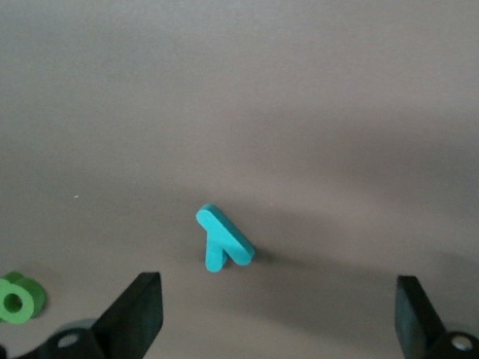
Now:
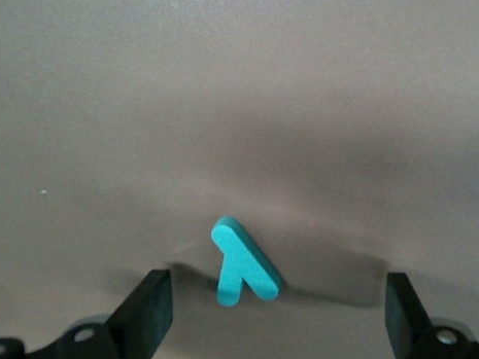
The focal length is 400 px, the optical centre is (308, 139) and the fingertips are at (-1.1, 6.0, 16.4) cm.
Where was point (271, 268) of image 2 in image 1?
[244, 241]
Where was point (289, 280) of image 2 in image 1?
[261, 248]
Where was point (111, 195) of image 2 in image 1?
[123, 194]
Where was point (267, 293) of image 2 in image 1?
[242, 259]
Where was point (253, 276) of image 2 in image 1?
[231, 247]
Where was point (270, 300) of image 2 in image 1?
[245, 264]
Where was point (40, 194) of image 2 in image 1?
[74, 199]
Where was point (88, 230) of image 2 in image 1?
[108, 221]
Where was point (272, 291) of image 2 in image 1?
[246, 258]
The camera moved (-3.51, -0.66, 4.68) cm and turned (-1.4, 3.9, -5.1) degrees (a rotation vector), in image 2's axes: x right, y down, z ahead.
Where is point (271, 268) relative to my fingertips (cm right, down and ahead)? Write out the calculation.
In image 1: (244, 241)
Lens distortion: small
With the camera's turn undone = (244, 241) rotated by (1.4, -3.9, 5.1) degrees = (208, 225)
Parallax in x = 208 - 271 = -63 px
Pixels from centre = 208 - 308 = -100 px
Depth = (focal length * move right - pixels from centre * move ahead) / parallax = (400 * (-3.51) - (-100) * 4.68) / (-63) = (-1404 - (-468)) / (-63) = -936 / (-63) = 14.9 cm
Right of the camera = (x - centre x) * depth / focal length = (271 - 308) * 14.9 / 400 = -1.4 cm
Down from the camera = (y - centre y) * depth / focal length = (268 - 139) * 14.9 / 400 = 4.8 cm
Offset = (right, down, depth) - fingertips = (-1.4, 4.8, 14.9) - (-1.1, 6.0, 16.4) = (-0.3, -1.2, -1.5) cm
Between the fingers? maybe
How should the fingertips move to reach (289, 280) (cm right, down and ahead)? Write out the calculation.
In image 1: (261, 248)
Lens distortion: small
With the camera's turn undone = (261, 248) rotated by (1.4, -3.9, 5.1) degrees = (224, 233)
Parallax in x = 224 - 289 = -65 px
Pixels from centre = 224 - 308 = -84 px
Depth = (focal length * move right - pixels from centre * move ahead) / parallax = (400 * (-3.51) - (-84) * 4.68) / (-65) = (-1404 - (-393.12)) / (-65) = -1010.88 / (-65) = 15.6 cm
Right of the camera = (x - centre x) * depth / focal length = (289 - 308) * 15.6 / 400 = -0.7 cm
Down from the camera = (y - centre y) * depth / focal length = (280 - 139) * 15.6 / 400 = 5.5 cm
Offset = (right, down, depth) - fingertips = (-0.7, 5.5, 15.6) - (-1.1, 6.0, 16.4) = (0.4, -0.5, -0.8) cm
Between the fingers? yes
